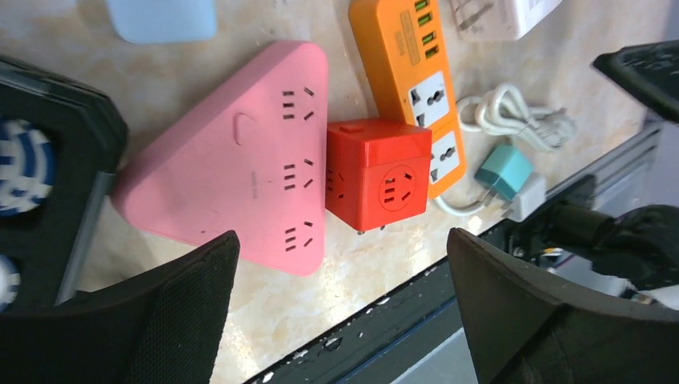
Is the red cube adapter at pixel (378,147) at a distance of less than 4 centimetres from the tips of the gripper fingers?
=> No.
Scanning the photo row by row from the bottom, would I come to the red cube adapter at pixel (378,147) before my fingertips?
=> No.
